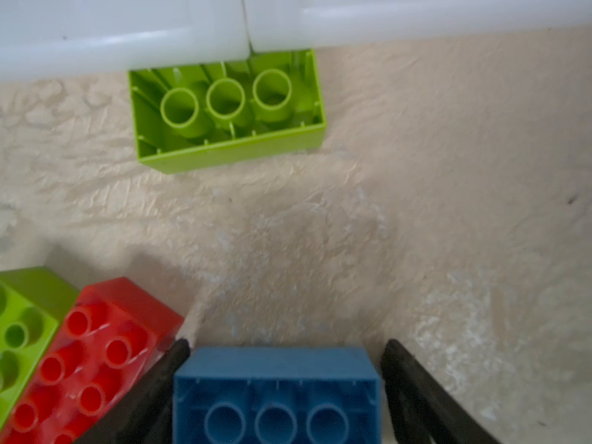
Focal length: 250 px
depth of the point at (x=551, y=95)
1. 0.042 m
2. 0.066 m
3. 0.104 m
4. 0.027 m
3. 0.104 m
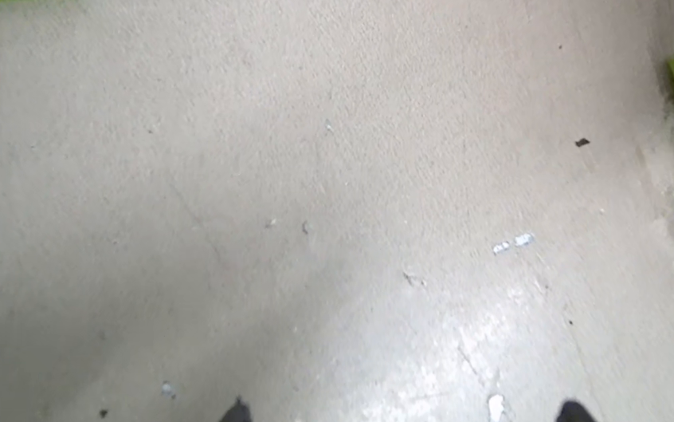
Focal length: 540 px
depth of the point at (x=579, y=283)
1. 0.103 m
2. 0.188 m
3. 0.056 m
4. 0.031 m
2. 0.188 m
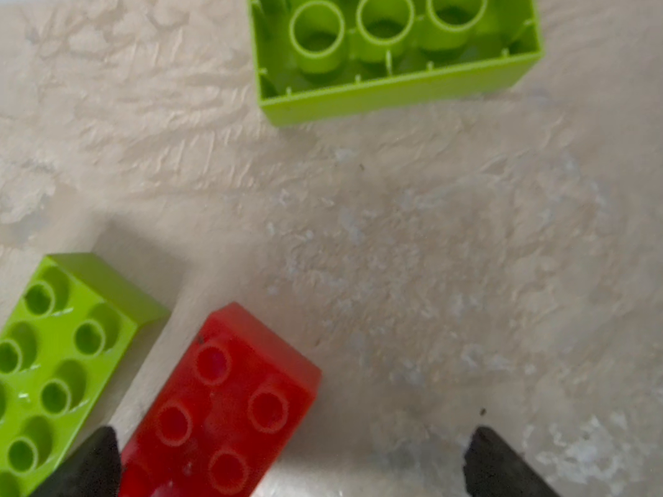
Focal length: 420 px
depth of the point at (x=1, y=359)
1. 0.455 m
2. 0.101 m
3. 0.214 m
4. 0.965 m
2. 0.101 m
